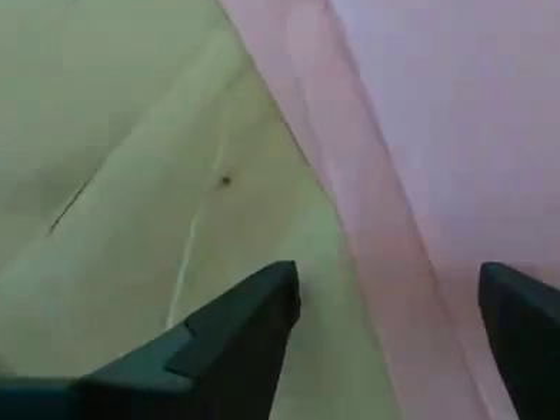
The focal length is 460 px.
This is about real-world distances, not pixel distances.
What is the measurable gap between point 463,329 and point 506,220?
31 millimetres

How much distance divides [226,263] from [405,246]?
1.72 inches

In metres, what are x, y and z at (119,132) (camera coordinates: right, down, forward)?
(-0.036, -0.018, 0.110)

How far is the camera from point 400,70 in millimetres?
115

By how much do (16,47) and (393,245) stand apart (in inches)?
3.84

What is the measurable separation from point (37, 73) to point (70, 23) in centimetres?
1.4

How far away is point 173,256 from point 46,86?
0.155 ft

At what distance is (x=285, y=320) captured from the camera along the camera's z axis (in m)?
0.098

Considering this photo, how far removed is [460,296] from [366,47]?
0.068m

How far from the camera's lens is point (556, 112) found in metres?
0.116

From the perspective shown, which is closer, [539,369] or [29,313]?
[539,369]

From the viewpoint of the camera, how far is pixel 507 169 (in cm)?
11.6

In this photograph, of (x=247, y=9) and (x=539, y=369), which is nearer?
(x=539, y=369)

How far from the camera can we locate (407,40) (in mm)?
115

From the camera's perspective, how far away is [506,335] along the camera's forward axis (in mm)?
86

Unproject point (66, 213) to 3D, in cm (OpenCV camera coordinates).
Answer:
(-4.7, 0.1, 10.9)

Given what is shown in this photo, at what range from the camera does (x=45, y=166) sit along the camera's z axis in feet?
0.359

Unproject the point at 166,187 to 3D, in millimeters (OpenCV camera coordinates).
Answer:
(-26, -5, 110)

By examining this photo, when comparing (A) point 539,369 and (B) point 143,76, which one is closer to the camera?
(A) point 539,369

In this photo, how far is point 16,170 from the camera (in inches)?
4.30

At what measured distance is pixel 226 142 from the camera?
0.111 m
